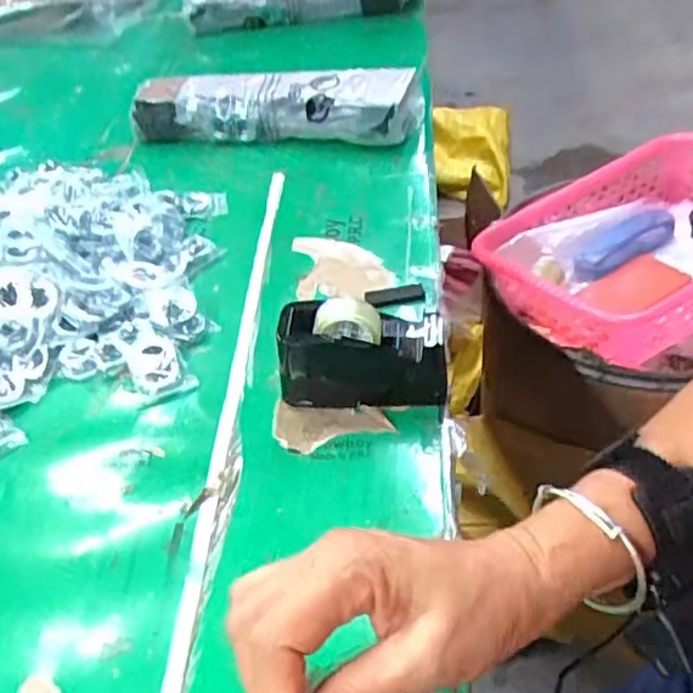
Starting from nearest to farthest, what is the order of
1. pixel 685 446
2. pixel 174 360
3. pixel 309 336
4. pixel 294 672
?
pixel 294 672 < pixel 685 446 < pixel 309 336 < pixel 174 360

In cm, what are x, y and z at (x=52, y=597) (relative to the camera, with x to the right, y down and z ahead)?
(-17.4, 14.9, 41.4)

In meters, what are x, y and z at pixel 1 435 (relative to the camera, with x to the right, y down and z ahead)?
(-0.246, 0.064, 0.498)

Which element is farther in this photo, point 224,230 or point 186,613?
point 224,230

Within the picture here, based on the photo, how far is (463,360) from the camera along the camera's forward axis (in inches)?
40.93

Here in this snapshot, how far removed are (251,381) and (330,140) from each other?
0.315 m

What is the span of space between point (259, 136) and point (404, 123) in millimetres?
155

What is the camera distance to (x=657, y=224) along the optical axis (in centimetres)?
84.5

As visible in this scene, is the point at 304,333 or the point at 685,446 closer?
the point at 685,446

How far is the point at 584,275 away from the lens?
0.815 metres

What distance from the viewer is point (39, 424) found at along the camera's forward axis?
1.670 ft

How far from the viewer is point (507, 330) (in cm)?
76.2

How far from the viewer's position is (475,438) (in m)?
0.900

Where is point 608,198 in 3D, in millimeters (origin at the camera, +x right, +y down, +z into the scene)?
(329, -186, 876)

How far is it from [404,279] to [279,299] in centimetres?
10.3

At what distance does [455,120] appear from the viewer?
155.1cm

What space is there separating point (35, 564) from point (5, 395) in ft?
0.462

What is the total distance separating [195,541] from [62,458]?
12.7 cm

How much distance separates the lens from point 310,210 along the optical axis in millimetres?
644

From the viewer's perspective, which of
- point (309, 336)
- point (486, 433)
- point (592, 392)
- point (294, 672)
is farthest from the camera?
point (486, 433)

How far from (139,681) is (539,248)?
62.6 cm

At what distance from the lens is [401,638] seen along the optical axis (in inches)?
10.83

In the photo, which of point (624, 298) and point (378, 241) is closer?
point (378, 241)
